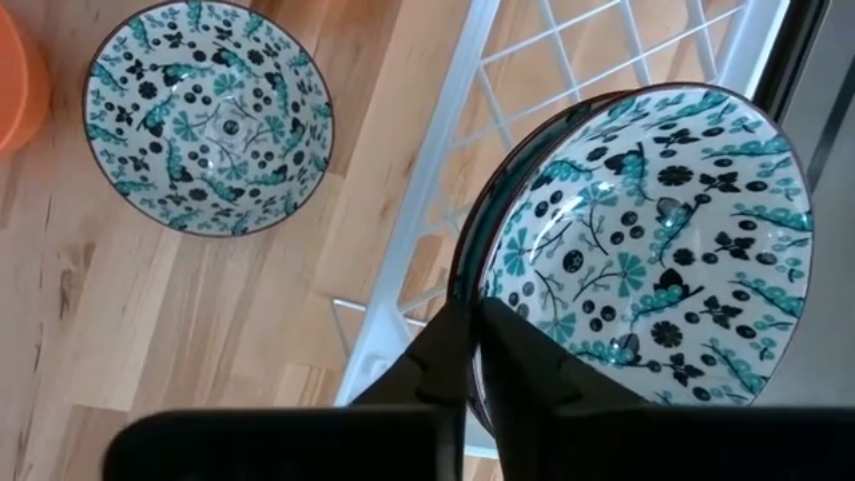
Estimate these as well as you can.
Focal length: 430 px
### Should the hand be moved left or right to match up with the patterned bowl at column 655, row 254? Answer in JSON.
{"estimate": "right"}

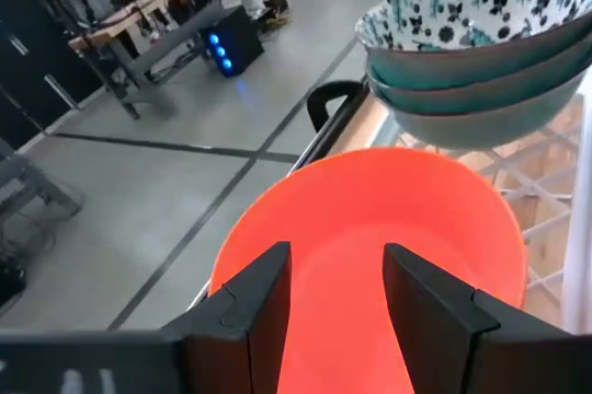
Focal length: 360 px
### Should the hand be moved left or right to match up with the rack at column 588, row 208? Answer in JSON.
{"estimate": "right"}

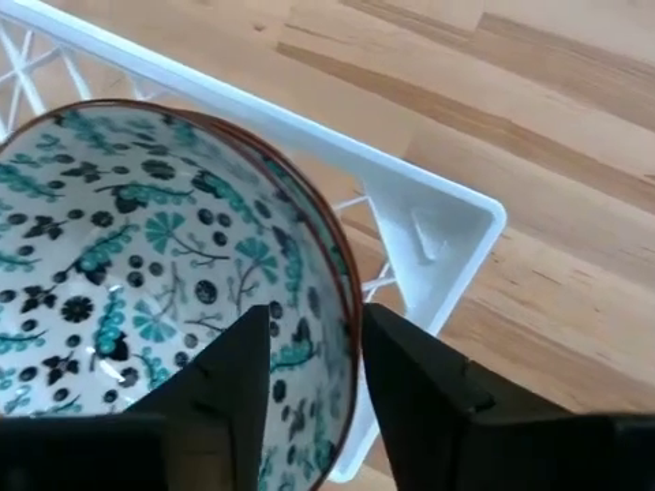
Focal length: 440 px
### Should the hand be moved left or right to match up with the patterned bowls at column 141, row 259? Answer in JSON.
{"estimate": "left"}

